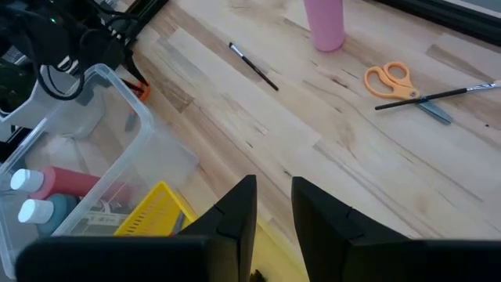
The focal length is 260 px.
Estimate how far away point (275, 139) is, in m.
0.395
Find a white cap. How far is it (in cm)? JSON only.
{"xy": [37, 208], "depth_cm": 30.2}
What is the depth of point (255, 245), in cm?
35.2
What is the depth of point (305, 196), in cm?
8.3
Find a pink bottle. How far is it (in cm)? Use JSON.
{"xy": [331, 18], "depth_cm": 35.0}
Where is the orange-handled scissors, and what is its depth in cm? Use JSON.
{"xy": [404, 91], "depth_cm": 34.2}
